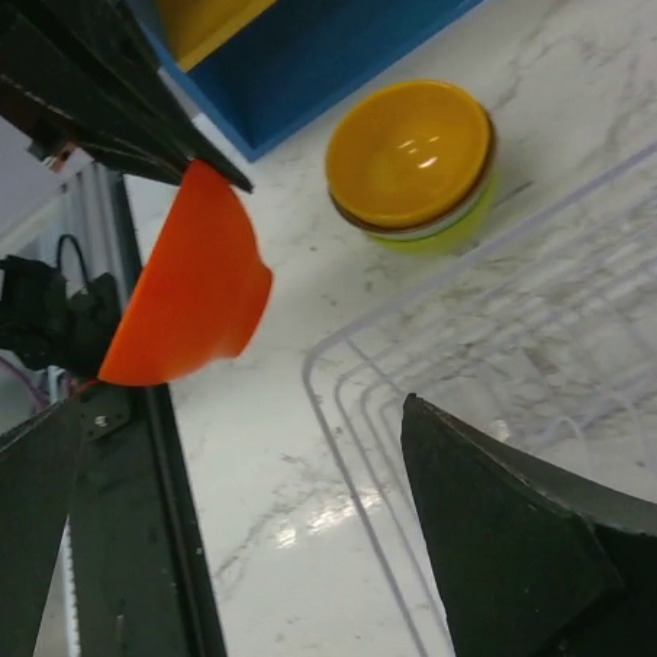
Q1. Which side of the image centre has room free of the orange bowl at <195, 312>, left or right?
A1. right

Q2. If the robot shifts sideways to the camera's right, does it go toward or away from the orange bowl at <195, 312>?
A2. away from

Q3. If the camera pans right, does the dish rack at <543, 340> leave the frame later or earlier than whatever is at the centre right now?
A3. later

